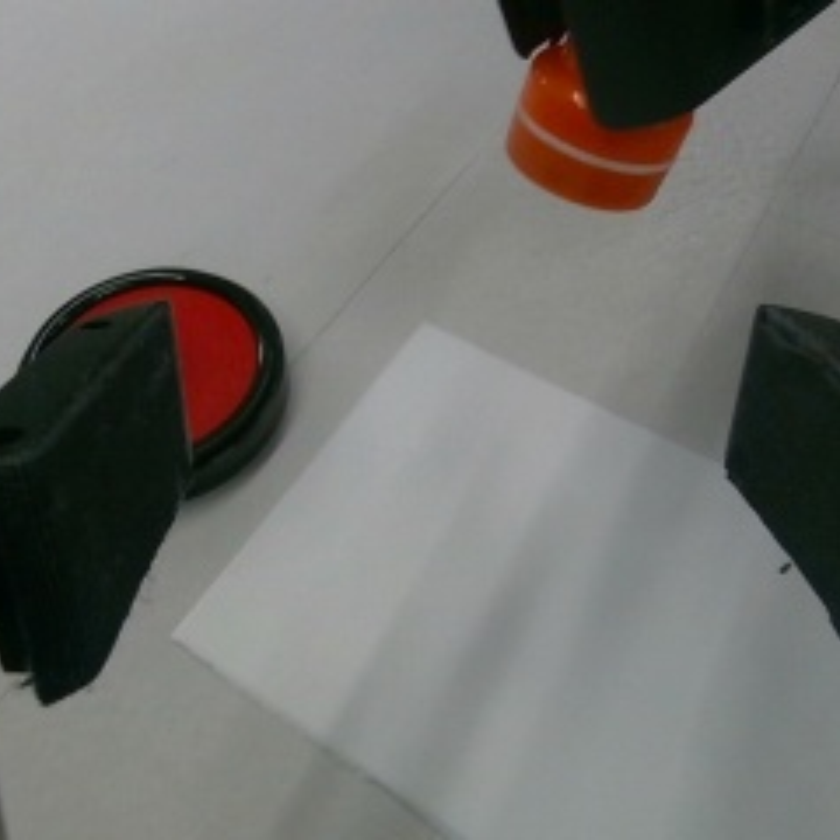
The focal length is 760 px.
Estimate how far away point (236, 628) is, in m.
0.17
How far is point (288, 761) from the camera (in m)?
0.15
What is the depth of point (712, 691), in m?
0.16
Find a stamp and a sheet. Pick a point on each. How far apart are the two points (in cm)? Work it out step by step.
Stamp: pixel (596, 138), depth ≈ 10.7 cm
Sheet: pixel (579, 593), depth ≈ 17.2 cm
Gap across the image ≈ 8.0 cm
Depth gap = 17.2 - 10.7 = 6.5 cm
Straight-line distance = √(gap across the image² + depth gap²) = √(8.0² + 6.5²) = 10.3 cm
